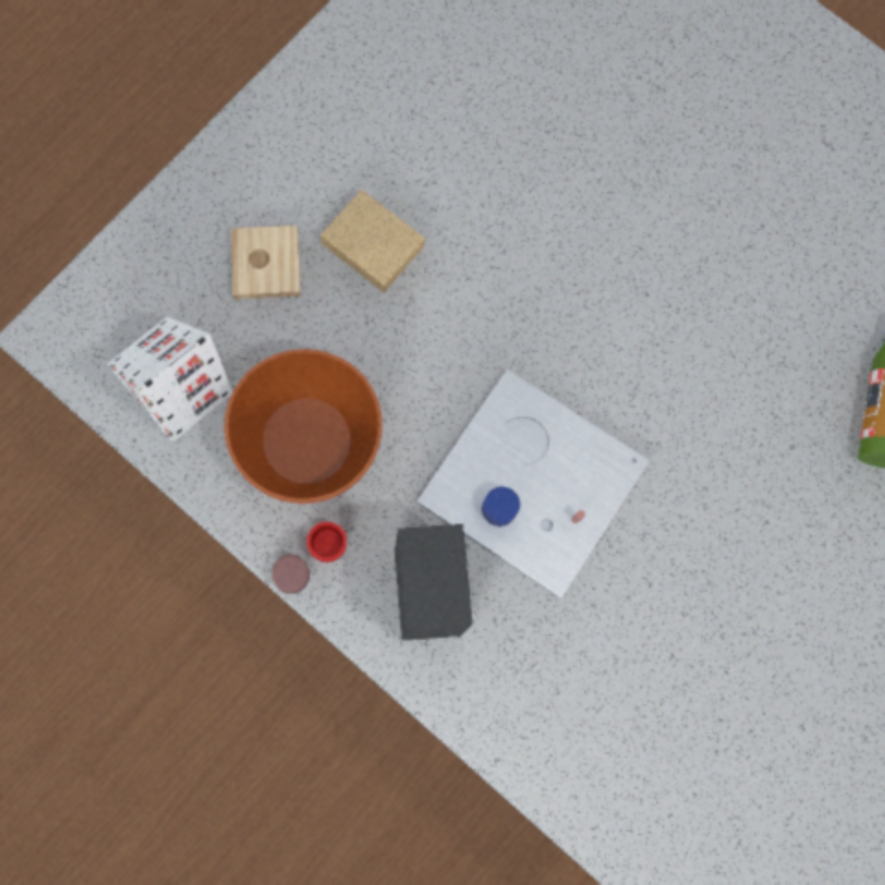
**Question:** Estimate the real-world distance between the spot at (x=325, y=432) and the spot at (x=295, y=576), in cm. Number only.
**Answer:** 13

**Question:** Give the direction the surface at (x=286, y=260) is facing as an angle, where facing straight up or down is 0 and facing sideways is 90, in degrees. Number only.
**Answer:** 0

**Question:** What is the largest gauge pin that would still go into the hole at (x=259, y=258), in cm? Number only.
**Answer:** 2

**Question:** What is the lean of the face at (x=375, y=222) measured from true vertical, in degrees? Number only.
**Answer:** 90

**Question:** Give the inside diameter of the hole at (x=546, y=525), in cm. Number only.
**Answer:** 1

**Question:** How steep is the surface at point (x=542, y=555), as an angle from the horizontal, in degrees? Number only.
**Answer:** 0

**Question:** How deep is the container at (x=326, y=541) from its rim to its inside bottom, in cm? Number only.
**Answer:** 2

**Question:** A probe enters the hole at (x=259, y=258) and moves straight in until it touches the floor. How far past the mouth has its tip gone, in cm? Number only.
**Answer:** 1

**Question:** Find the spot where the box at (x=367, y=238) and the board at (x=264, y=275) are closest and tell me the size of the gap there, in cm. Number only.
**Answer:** 2

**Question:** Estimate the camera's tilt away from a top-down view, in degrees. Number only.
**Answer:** 13

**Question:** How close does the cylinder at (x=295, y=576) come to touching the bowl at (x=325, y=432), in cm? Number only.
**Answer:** 4

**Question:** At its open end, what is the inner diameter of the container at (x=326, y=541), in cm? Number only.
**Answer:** 3

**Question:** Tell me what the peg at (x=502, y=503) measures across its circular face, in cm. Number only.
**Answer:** 3

